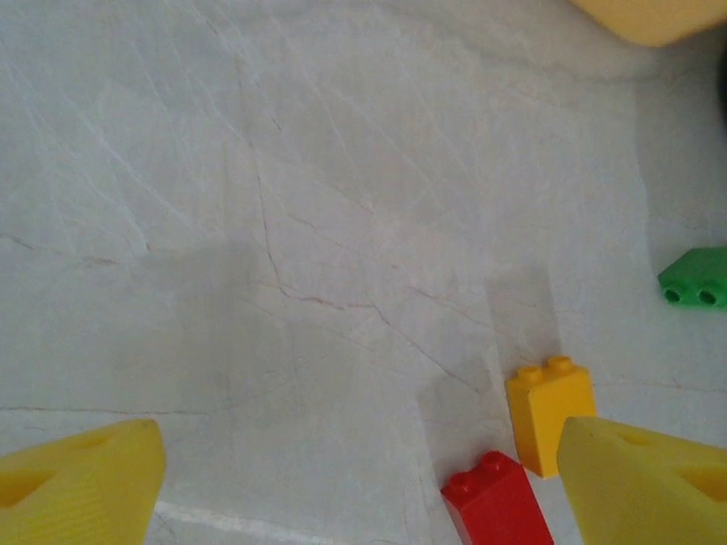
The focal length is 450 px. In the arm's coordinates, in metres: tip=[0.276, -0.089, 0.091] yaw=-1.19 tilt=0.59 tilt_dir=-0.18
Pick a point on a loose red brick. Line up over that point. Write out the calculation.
Loose red brick: pixel (500, 505)
Going straight down, the gripper lands at: (291, 379)
Offset right in the picture ≈ 0.076 m
Offset up in the picture ≈ -0.051 m
Picture right, in the arm's axes = (cos(yaw), sin(yaw)) = (cos(-1.19), sin(-1.19)) = (0.372, -0.928)
Picture up, in the arm's axes = (-sin(yaw), cos(yaw)) = (0.928, 0.372)
Move = offset right × picture right + offset up × picture up = 0.076 × (0.372, -0.928) + (-0.051) × (0.928, 0.372) = (-0.019, -0.090) m
Target = tip + move = (0.276, -0.089) + (-0.019, -0.090) = (0.257, -0.179) m
Distance to move = √((-0.019)² + (-0.090)²) = 0.092 m
Lined up already (within 0.02 m)? 0.092 ≥ 0.02, so no
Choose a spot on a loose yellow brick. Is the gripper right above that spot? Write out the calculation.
Loose yellow brick: pixel (549, 413)
Going straight down, the gripper lands at: (291, 379)
Offset right in the picture ≈ 0.099 m
Offset up in the picture ≈ -0.018 m
Picture right, in the arm's axes = (cos(yaw), sin(yaw)) = (cos(-1.19), sin(-1.19)) = (0.372, -0.928)
Picture up, in the arm's axes = (-sin(yaw), cos(yaw)) = (0.928, 0.372)
Move = offset right × picture right + offset up × picture up = 0.099 × (0.372, -0.928) + (-0.018) × (0.928, 0.372) = (0.020, -0.099) m
Target = tip + move = (0.276, -0.089) + (0.020, -0.099) = (0.296, -0.188) m
Distance to move = √(0.020² + (-0.099)²) = 0.101 m
Lined up (within 0.02 m)? 0.101 ≥ 0.02, so no
